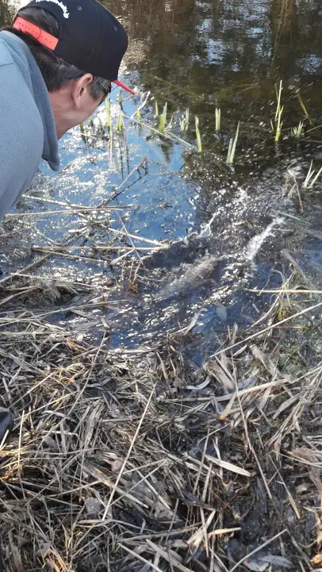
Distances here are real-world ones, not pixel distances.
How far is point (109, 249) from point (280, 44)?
4.31 metres

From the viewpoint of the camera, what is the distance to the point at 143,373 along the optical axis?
2872 millimetres

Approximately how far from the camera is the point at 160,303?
3.41 meters

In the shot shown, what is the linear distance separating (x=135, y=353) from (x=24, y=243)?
4.63ft

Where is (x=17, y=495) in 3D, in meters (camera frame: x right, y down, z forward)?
(-0.59, 0.86, 2.28)

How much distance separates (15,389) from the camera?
2724mm

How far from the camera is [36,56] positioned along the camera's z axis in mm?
1796

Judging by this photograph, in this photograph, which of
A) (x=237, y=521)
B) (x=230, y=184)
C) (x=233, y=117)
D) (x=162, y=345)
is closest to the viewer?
(x=237, y=521)

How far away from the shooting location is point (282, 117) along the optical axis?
5.28m

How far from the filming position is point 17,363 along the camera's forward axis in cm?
285

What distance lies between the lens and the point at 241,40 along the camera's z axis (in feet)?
22.3

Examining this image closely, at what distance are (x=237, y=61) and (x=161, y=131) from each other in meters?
1.92

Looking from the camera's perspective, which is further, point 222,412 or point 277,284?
point 277,284

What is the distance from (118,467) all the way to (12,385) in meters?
0.75

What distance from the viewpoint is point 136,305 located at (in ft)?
11.1

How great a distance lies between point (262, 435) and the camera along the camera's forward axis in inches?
96.8

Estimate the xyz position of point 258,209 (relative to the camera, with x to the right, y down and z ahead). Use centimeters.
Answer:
(73, -58, 416)

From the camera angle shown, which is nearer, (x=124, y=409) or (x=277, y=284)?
(x=124, y=409)

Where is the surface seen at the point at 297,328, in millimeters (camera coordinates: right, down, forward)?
(768, 235, 3127)

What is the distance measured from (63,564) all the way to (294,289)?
1.94 m

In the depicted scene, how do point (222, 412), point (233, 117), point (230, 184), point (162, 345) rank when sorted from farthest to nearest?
point (233, 117), point (230, 184), point (162, 345), point (222, 412)

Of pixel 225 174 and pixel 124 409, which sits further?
pixel 225 174

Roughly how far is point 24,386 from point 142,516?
2.97 feet
